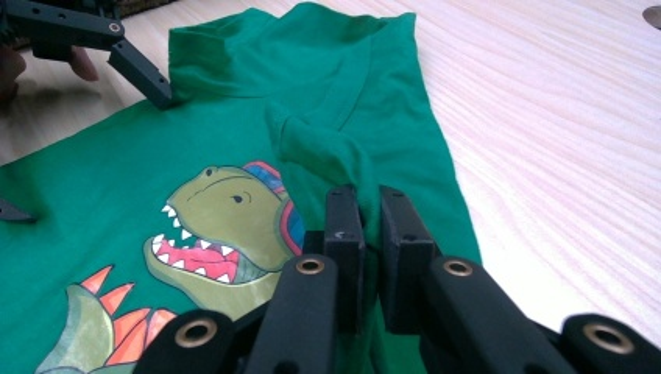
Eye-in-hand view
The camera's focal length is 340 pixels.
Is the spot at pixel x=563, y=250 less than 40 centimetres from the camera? Yes
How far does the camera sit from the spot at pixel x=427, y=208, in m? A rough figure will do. Estimated at 0.17 metres.
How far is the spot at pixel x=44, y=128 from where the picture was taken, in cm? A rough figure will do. Looks like 21 centimetres.
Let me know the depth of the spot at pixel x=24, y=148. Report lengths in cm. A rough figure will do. That's 20 centimetres.
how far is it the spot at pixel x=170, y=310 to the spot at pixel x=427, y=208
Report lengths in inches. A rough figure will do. They're about 5 inches apart.
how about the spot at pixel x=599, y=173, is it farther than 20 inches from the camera No
